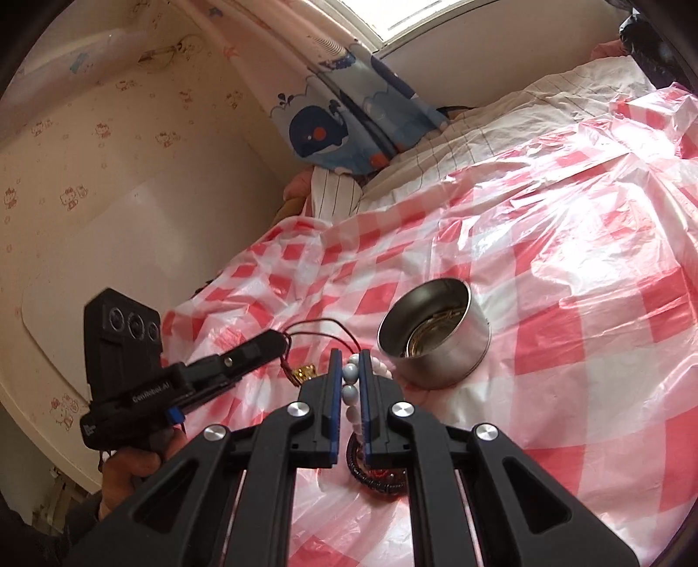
Out of the whale-print curtain at (345, 127) and the surface at (527, 175), which is closer in?
A: the whale-print curtain at (345, 127) B: the surface at (527, 175)

B

please estimate depth for the surface at (536, 139)
A: 37.8 cm B: 174.1 cm C: 81.1 cm D: 373.6 cm

A

How far would I have to move to get from the surface at (508, 427) to the whale-print curtain at (345, 127) in a straight line?
A: 200.8 cm B: 141.5 cm C: 99.7 cm D: 285.0 cm

C

Depth check: is the surface at (508, 427) in front of the surface at (357, 171) from the camera's point of view?
A: Yes B: No

A

Find the depth of the surface at (300, 300).
A: 25.4 cm B: 61.3 cm C: 95.3 cm D: 39.5 cm

B

At what distance from the camera does the surface at (237, 457) appear?
A: 3.1 cm B: 26.5 cm C: 12.9 cm D: 6.3 cm

D

Say the depth of the surface at (355, 325).
A: 35.2 cm B: 72.6 cm

A

Estimate the distance that separates the surface at (355, 325) and the surface at (237, 457).
A: 50.8 cm B: 29.2 cm C: 88.4 cm D: 153.9 cm

B

